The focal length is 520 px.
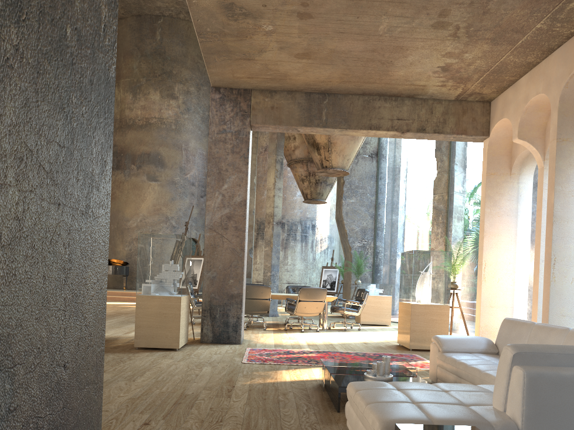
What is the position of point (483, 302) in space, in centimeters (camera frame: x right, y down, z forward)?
(303, 135, 784)

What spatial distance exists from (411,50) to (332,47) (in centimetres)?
96

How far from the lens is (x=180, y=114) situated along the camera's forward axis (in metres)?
22.0

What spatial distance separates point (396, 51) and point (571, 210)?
282cm

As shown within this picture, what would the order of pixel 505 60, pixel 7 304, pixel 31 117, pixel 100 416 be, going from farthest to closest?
1. pixel 505 60
2. pixel 100 416
3. pixel 31 117
4. pixel 7 304

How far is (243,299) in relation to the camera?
768 cm

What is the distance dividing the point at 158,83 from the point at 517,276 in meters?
21.4

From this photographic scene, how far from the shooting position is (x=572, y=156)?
6.15 metres

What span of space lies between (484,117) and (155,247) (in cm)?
3997

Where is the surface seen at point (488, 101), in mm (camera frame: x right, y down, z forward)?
(3062, -1709, 8128)

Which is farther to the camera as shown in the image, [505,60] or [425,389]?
[505,60]

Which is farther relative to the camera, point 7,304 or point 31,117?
point 31,117

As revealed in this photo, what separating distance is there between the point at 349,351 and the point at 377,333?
3.14 m

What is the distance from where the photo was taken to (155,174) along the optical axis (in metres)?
21.4

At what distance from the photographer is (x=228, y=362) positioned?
5873 mm

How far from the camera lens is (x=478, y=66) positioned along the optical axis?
694cm

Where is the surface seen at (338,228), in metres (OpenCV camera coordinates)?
(1.54, 0.41, 15.50)

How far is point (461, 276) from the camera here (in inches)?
1027

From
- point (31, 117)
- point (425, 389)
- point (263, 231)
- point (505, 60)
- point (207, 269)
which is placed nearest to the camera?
point (31, 117)

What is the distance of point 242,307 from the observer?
301 inches

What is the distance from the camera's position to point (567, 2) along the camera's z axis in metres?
5.39

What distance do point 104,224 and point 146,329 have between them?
5.88 m

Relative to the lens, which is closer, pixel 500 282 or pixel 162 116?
pixel 500 282
